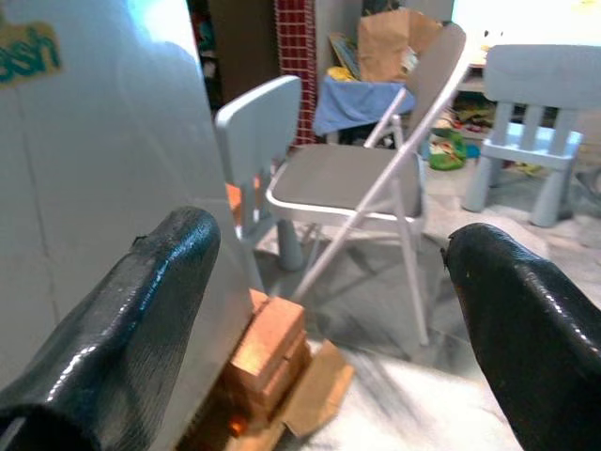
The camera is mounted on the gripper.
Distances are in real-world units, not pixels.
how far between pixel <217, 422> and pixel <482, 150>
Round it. 1.15 m
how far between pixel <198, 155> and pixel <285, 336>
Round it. 0.43 m
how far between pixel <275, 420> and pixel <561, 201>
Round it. 1.18 m
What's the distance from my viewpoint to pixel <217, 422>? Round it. 0.83 m
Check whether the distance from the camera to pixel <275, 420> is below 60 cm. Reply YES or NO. NO
